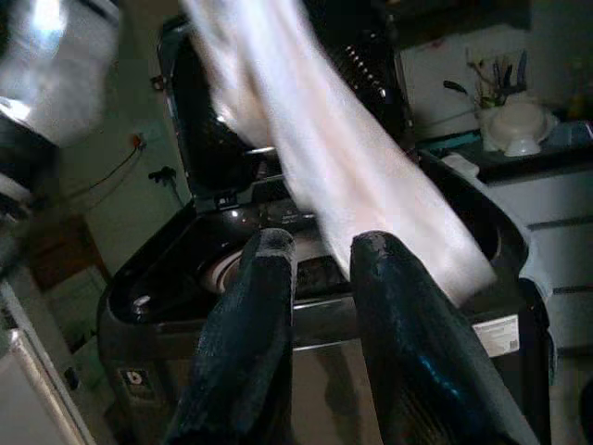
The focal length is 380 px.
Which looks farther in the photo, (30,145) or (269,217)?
(269,217)

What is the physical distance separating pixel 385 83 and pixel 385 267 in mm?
762

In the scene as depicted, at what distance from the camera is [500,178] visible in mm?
871

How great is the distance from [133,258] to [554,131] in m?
1.366

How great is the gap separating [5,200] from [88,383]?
0.399 metres

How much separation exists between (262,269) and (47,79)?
24.1 cm

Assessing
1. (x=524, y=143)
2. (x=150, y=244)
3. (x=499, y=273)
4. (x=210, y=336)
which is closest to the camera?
(x=210, y=336)

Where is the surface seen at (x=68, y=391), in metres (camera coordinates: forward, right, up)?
(0.512, -0.316, -0.240)

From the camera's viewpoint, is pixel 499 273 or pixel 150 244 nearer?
pixel 499 273

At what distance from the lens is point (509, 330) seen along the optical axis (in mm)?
401

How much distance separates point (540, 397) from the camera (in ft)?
1.437

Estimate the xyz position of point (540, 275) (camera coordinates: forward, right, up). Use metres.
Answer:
(0.442, 0.289, -0.069)

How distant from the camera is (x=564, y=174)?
848 mm

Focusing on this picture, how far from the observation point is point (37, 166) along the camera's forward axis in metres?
0.254

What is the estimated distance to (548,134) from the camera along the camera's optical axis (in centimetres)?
129.2

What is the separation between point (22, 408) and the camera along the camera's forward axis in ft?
1.541

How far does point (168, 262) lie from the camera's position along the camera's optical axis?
2.278ft

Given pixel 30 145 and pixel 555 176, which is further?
pixel 555 176

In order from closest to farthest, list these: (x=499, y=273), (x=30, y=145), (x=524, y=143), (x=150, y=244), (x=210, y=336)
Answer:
(x=210, y=336), (x=30, y=145), (x=499, y=273), (x=150, y=244), (x=524, y=143)

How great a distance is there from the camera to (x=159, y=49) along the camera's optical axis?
2.567ft

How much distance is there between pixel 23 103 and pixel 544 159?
97.4cm

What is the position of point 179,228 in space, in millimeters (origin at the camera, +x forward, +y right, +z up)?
(787, -249, -22)

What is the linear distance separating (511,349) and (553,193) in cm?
60.8
